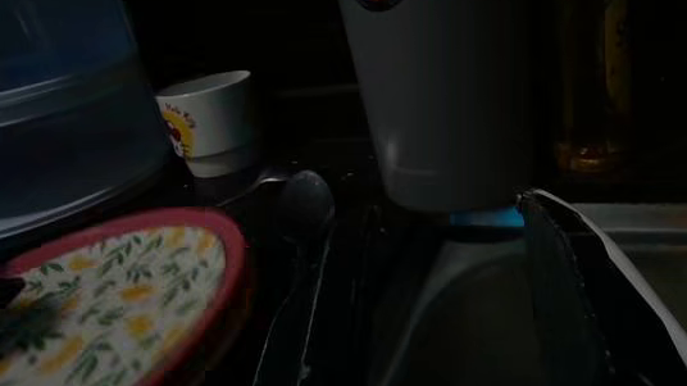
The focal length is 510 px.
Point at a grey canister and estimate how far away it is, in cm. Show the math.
Location: (435, 30)
Edge pixels: (346, 28), (529, 10)
Apparent size = sqrt((529 - 346)**2 + (28 - 10)**2) = 184 px
Real size ~ 11.3 cm
Depth = focal length * real size / apparent size = 510 * 11.3 / 184 = 31.3 cm
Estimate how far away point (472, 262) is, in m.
0.318
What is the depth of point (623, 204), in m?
0.315
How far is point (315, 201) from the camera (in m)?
0.352
